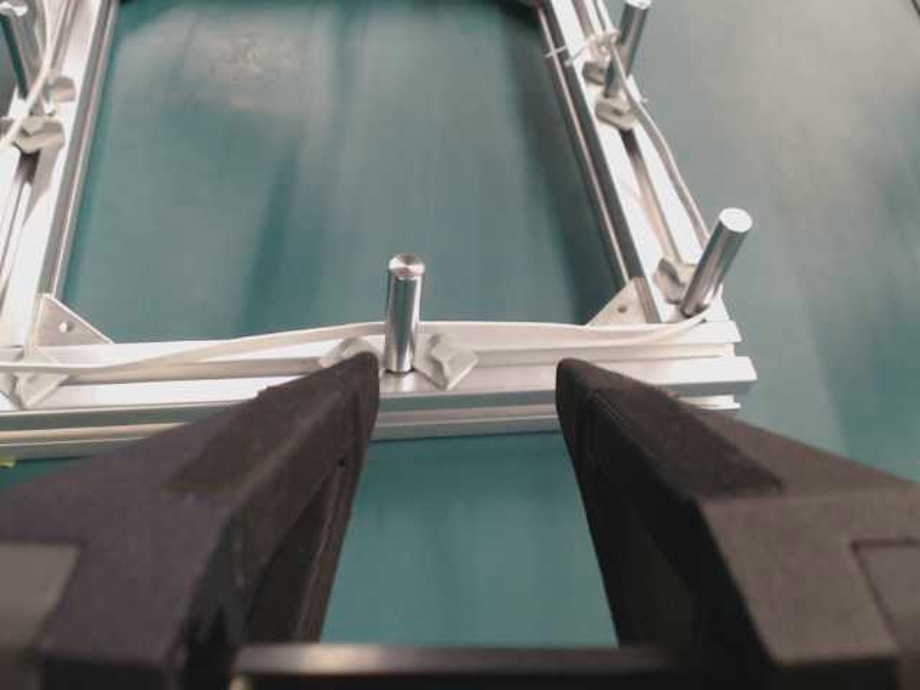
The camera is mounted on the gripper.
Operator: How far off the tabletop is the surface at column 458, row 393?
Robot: 25 millimetres.
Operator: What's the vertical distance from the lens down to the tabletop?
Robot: 297 millimetres.
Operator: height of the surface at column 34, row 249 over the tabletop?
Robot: 23 millimetres.
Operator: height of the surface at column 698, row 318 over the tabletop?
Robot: 29 millimetres.
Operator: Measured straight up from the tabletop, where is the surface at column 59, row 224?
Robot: 16 millimetres.
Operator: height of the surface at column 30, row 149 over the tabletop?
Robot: 30 millimetres.
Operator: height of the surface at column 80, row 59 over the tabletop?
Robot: 23 millimetres.
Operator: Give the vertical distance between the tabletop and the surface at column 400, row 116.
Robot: 0 millimetres.
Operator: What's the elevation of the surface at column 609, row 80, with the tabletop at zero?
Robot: 37 millimetres.
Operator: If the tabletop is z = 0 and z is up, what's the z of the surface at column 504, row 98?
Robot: 0 millimetres.
